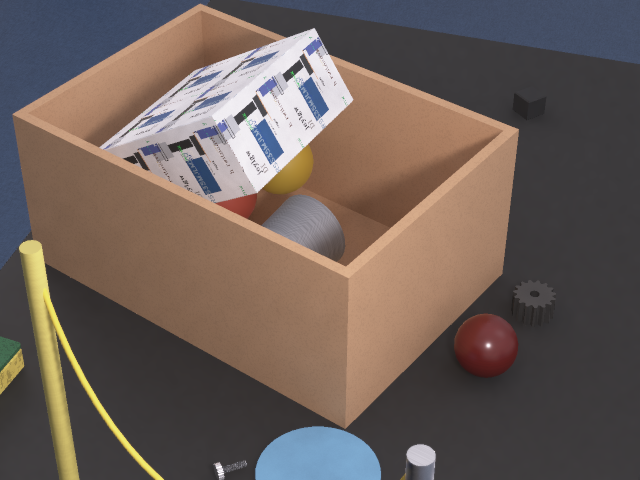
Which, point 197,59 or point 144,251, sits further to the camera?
point 197,59

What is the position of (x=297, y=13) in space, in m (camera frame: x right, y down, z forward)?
(-0.029, -0.289, 1.718)

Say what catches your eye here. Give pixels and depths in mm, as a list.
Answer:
- bolt [227,468]: 1109 mm
- ball [486,345]: 1169 mm

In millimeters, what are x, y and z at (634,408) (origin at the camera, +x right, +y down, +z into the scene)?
(275, 147, 1177)

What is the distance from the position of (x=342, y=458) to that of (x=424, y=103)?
1.129ft

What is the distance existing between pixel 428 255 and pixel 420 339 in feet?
0.32

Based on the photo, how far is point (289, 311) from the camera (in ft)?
3.68

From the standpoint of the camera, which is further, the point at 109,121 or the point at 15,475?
the point at 109,121

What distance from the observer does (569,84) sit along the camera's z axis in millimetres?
1589

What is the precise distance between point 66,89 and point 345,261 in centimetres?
31.6

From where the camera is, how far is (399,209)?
134.8 cm

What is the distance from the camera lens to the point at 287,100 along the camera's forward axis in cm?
119.4

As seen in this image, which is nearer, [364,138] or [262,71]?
[262,71]

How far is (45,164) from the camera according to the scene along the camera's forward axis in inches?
48.69

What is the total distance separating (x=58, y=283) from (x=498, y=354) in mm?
434

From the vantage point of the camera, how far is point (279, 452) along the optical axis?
1.13m

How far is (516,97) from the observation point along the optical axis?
1.53 metres

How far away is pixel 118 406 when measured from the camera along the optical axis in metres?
1.18
